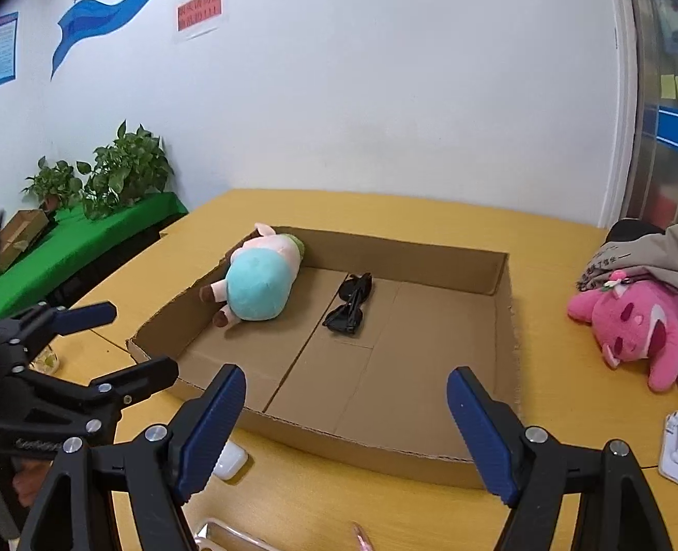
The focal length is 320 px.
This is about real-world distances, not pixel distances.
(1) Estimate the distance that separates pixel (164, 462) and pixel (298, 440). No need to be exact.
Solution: approximately 9 inches
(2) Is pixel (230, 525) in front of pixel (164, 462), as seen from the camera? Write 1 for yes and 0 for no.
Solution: 0
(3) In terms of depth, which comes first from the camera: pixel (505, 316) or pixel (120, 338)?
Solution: pixel (505, 316)
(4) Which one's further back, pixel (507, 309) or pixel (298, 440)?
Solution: pixel (507, 309)
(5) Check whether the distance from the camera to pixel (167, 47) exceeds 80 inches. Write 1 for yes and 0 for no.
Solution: 0
